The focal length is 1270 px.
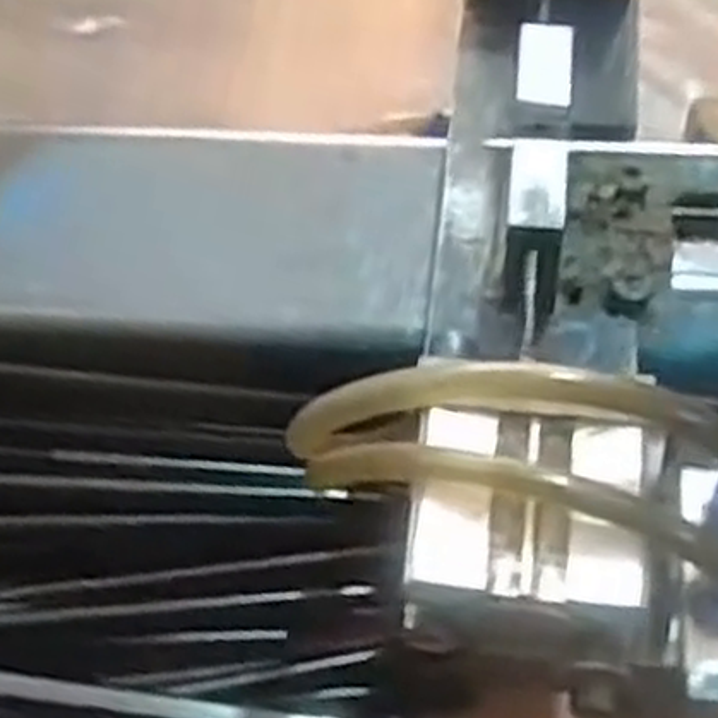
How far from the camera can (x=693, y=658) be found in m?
0.301

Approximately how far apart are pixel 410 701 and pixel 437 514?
158 mm

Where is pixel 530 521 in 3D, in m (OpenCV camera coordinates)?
(0.037, 0.035, 0.282)

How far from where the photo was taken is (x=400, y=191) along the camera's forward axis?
0.409 metres

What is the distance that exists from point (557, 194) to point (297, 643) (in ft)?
0.608

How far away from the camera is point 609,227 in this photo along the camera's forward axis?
39.7cm

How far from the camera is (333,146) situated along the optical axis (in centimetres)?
42.1

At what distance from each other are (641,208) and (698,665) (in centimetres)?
15.2

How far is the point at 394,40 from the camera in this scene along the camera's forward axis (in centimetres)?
55.1

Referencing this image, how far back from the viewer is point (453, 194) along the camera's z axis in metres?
0.391

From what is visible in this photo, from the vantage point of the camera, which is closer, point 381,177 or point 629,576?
point 629,576

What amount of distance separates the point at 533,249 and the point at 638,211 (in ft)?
0.253

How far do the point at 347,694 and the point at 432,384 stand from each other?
167mm

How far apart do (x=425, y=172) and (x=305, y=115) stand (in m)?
0.151

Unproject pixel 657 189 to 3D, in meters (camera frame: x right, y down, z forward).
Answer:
(0.095, -0.054, 0.399)

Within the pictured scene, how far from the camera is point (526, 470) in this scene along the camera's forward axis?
28.9cm

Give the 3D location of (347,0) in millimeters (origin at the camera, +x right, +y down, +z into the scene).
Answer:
(-6, -162, 561)

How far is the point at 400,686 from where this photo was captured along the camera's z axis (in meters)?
0.424

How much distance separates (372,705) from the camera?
422mm
